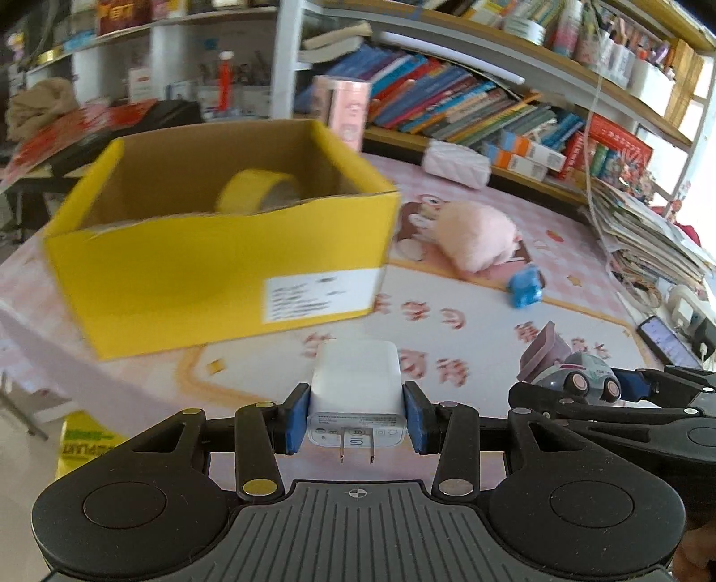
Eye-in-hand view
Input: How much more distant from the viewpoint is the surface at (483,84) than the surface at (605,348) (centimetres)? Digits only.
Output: 22.5
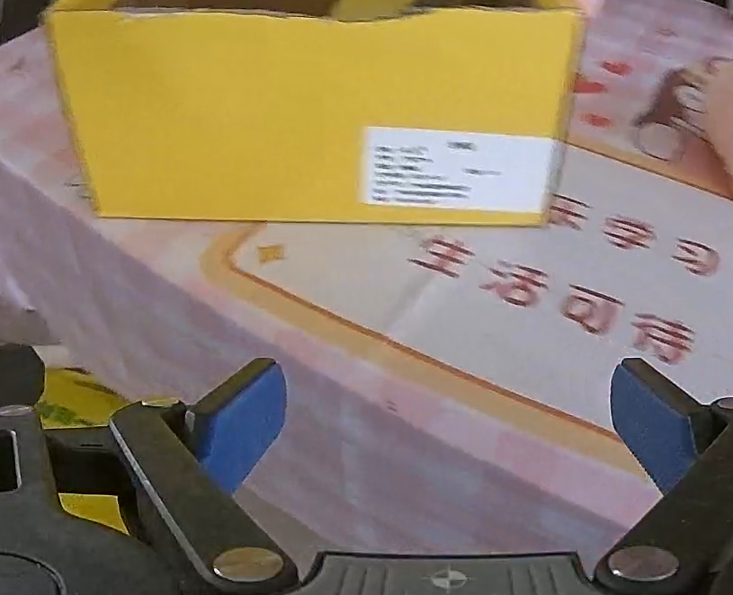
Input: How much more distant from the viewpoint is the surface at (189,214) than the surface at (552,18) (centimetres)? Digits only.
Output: 8.4
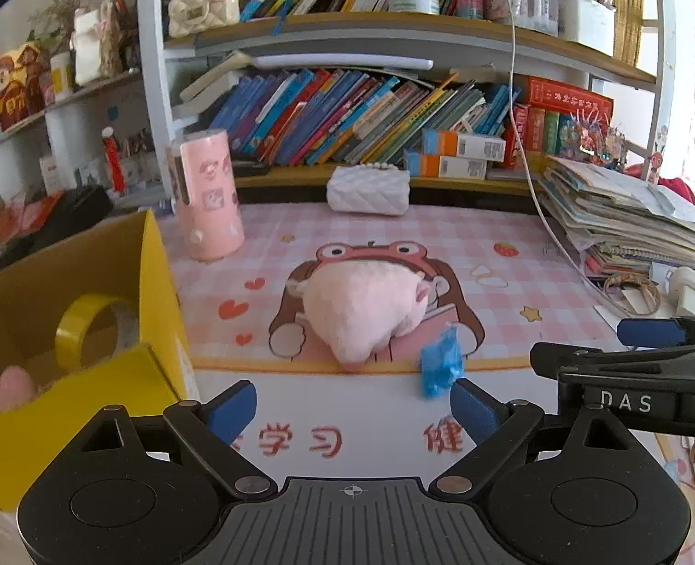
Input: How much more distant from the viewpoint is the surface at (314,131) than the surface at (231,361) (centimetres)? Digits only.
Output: 29.9
